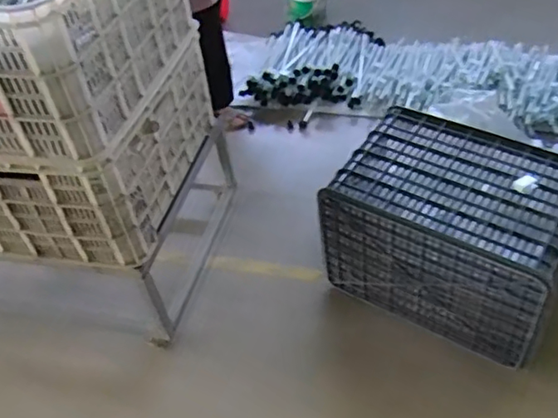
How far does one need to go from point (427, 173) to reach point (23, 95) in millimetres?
964

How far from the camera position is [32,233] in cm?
139.6

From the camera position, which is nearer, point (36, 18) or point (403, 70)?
point (36, 18)

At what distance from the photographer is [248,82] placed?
2429 millimetres

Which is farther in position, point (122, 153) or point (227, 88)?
point (227, 88)

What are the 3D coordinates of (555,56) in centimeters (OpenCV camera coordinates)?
(121.4, -67.1, 250.3)

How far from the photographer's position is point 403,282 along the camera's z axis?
5.122 feet

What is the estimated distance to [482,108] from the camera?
5.823 ft

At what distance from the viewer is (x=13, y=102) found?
108.0 centimetres

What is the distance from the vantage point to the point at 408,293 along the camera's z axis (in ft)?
5.18

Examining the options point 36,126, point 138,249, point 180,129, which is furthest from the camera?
point 180,129

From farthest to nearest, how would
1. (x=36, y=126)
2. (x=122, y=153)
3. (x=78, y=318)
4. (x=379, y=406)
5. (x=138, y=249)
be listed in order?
1. (x=78, y=318)
2. (x=379, y=406)
3. (x=138, y=249)
4. (x=122, y=153)
5. (x=36, y=126)

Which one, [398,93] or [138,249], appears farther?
[398,93]

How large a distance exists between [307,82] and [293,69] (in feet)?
0.27

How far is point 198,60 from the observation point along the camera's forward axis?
5.172ft

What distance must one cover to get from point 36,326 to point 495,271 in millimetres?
1491

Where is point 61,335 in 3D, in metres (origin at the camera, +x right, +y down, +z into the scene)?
(-0.719, 0.420, 1.993)

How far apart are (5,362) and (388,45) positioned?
2007 mm

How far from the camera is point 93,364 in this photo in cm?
195.7

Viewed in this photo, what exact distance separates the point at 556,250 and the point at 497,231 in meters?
0.14

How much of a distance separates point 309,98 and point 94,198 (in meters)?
1.39

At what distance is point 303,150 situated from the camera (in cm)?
247.9

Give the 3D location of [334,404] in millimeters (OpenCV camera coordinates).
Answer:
(170, 599, 1786)
